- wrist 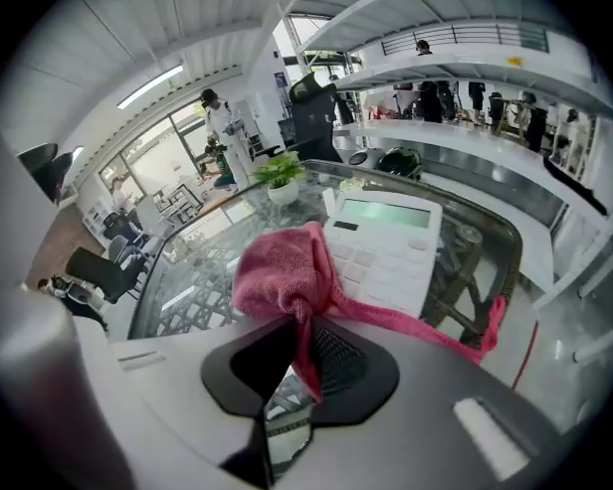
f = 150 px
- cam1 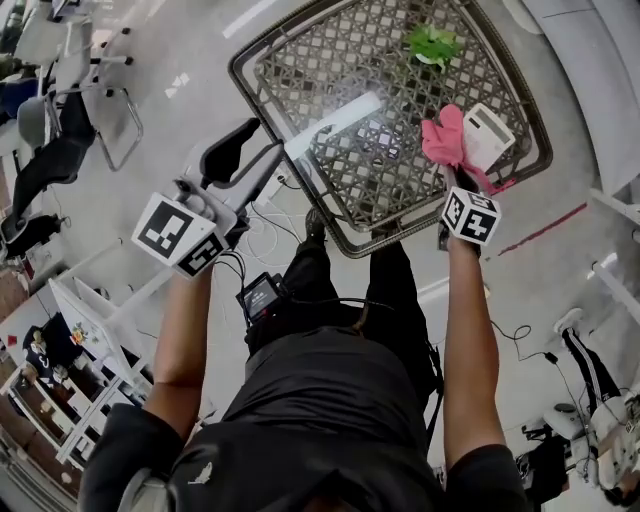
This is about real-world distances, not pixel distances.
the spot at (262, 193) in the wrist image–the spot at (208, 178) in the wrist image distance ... 4.003 metres.
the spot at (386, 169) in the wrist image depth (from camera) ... 1.005 metres.
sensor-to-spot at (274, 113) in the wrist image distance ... 3.068 metres.
